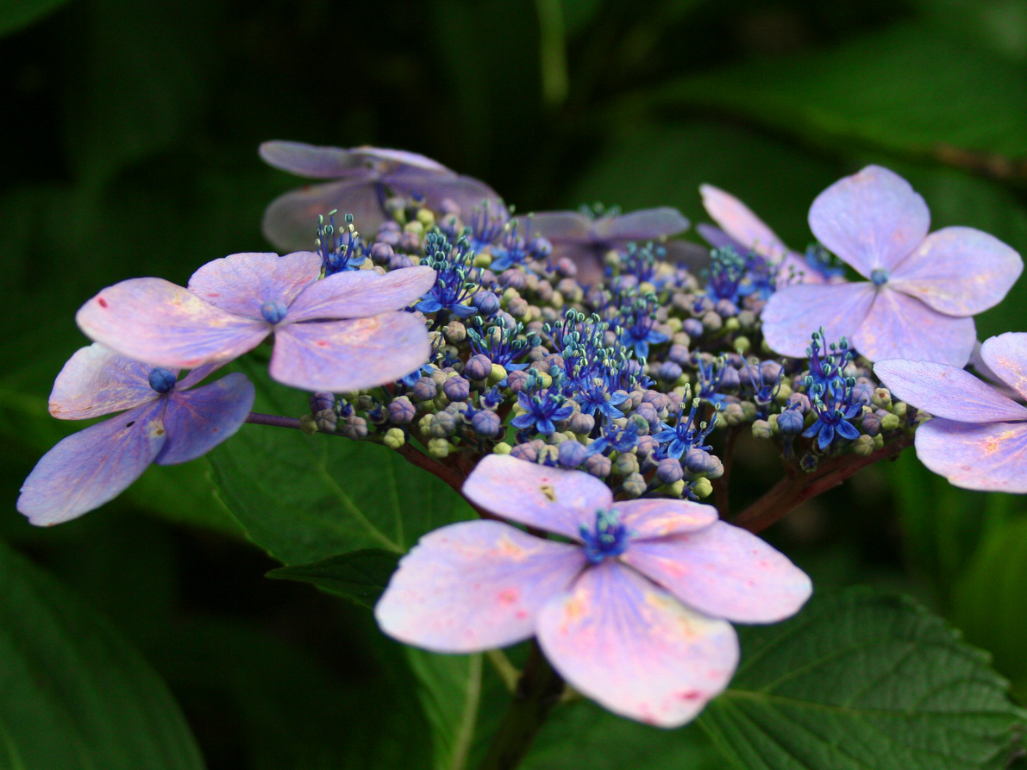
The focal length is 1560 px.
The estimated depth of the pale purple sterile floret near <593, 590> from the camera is 13.4 centimetres.
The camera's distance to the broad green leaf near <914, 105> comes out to 29.2 centimetres.
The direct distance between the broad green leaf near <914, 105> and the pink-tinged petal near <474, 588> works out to 19.0 centimetres.
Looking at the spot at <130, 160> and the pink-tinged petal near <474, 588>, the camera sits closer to the pink-tinged petal near <474, 588>.
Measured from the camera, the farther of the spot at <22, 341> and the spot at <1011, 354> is the spot at <22, 341>.
